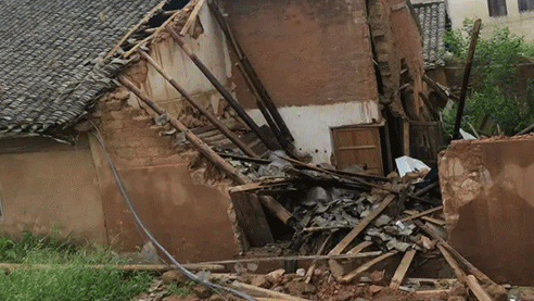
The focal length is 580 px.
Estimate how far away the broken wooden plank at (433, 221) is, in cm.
835.2
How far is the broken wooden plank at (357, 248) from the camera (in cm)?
812.5
